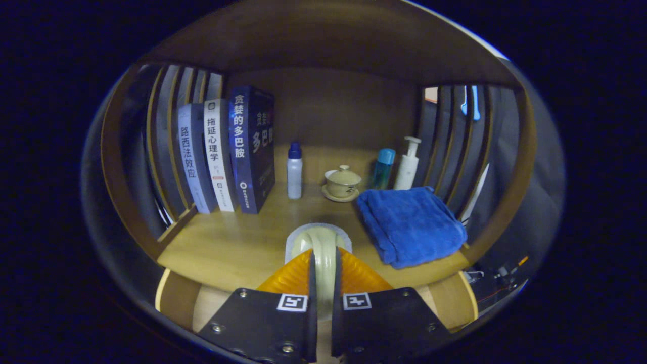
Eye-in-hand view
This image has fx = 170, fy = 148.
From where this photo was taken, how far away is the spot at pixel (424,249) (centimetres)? Maybe 18.7cm.
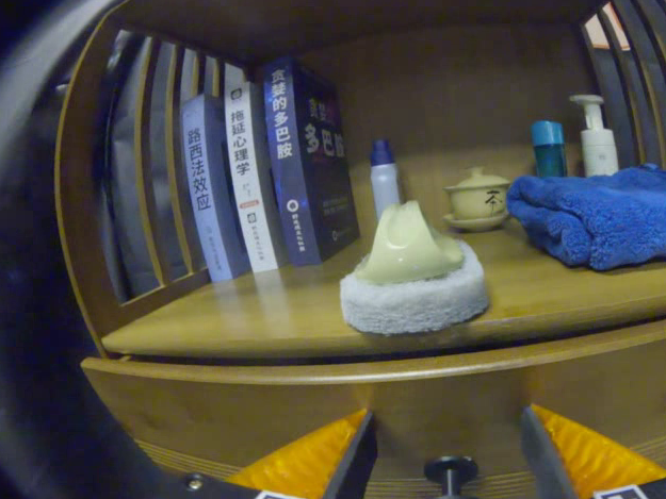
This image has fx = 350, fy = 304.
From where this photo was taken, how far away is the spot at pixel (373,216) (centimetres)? Maybe 50.0cm.
